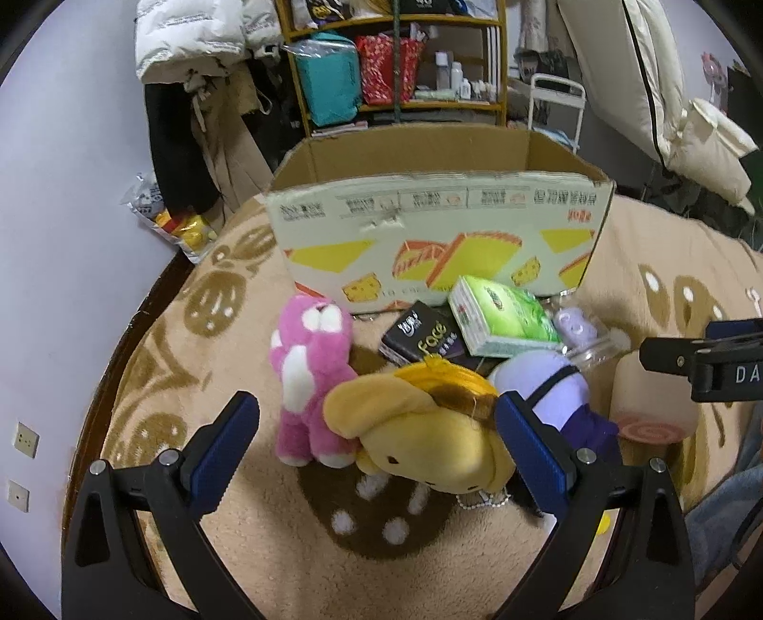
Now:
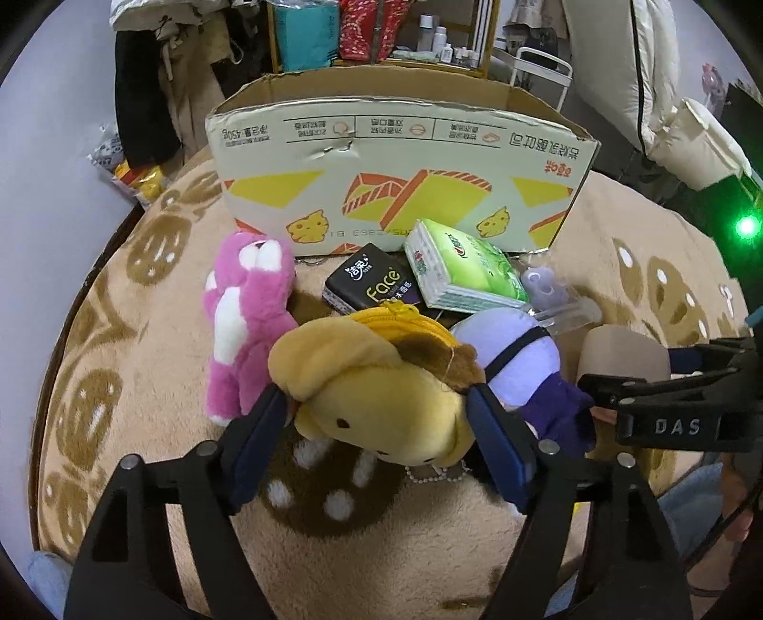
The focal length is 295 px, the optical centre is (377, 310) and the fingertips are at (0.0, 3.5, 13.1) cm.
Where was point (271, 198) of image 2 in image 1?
[328, 264]
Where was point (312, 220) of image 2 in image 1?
[365, 282]
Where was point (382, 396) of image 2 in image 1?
[421, 436]
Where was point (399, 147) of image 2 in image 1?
[438, 216]
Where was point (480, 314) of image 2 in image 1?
[517, 357]
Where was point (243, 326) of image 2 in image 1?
[311, 380]
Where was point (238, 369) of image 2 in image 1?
[308, 417]
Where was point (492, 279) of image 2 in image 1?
[527, 326]
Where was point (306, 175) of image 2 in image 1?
[359, 244]
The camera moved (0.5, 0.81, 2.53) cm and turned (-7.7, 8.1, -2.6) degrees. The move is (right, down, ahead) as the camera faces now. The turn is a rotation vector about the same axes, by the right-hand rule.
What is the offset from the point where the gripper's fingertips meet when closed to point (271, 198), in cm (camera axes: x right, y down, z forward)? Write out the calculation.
Same point in image 1: (328, 264)
Lens distortion: too large to triangulate
Depth by eye: about 16.0 cm
Right of the camera: about -6.4 cm
Down from the camera: about -6.8 cm
From the fingertips = (right, down, depth) - fingertips = (-6.4, -6.8, 16.0) - (0.0, 3.5, 13.1) = (-6.4, -10.3, 2.9) cm
Is that point where the fingertips would close? no
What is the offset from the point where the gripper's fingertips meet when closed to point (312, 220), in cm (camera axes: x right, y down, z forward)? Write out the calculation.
Same point in image 1: (365, 282)
Lens distortion: too large to triangulate
Depth by eye: about 17.8 cm
Right of the camera: about -4.1 cm
Down from the camera: about -5.8 cm
From the fingertips = (right, down, depth) - fingertips = (-4.1, -5.8, 17.8) - (0.0, 3.5, 13.1) = (-4.1, -9.3, 4.7) cm
Is that point where the fingertips would close? no
